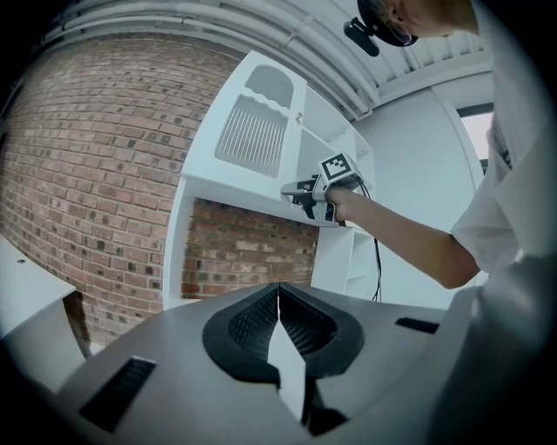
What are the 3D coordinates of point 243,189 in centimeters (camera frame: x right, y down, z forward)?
(-8.6, -7.6, 31.9)

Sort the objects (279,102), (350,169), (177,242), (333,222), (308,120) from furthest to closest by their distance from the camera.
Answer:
1. (308,120)
2. (279,102)
3. (177,242)
4. (333,222)
5. (350,169)

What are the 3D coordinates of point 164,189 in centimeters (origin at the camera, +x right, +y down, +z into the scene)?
(-48.7, -13.3, 45.3)

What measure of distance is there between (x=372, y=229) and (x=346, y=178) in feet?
0.40

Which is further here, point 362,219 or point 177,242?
point 177,242

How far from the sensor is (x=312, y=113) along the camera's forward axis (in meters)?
0.63

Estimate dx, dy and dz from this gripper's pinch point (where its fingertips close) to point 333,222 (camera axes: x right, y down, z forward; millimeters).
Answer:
(114, -47, 162)

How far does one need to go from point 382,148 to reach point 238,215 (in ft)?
4.87

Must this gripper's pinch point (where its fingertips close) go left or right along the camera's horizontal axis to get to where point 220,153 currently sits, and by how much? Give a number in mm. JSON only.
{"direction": "left", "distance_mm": 149}

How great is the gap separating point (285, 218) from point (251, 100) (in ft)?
1.93

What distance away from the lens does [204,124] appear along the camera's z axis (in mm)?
259

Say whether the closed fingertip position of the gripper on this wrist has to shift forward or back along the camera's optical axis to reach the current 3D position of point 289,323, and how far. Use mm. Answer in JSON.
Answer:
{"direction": "back", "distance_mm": 23}

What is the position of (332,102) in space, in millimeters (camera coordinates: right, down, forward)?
(604, -1308, 1112)

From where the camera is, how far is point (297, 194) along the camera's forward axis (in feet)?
1.09

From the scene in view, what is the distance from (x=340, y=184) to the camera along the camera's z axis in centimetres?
27.4

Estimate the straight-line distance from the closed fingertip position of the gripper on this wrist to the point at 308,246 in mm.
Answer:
792

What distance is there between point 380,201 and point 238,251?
4.064 feet

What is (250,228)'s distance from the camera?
0.66m

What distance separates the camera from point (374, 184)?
775mm

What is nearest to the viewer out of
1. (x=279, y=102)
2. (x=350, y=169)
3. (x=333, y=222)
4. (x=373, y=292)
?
(x=350, y=169)

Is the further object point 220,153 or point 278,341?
point 278,341

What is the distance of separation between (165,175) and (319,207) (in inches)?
24.72

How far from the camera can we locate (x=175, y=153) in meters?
0.47

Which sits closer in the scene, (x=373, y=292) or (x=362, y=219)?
(x=362, y=219)

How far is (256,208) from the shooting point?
0.54 m

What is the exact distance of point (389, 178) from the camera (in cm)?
96.1

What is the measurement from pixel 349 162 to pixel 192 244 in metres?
0.63
